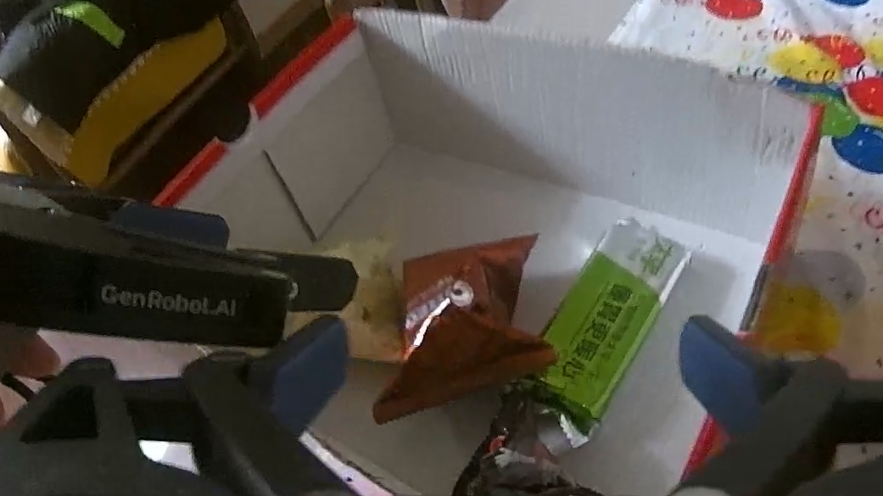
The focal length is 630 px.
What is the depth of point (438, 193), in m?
0.40
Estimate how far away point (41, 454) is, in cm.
5.3
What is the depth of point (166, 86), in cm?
161.0
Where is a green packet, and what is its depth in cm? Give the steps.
Pixel: (599, 328)
Edges: (559, 307), (637, 350)
Size in the image = sqrt((637 - 559)^2 + (350 - 307)^2) = 89 px
Physical size ≈ 4.3 cm
Distance from the camera = focal length * physical size / size in the image = 630 * 4.3 / 89 = 30.4 cm
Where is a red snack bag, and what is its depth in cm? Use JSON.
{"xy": [462, 343], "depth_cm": 27.3}
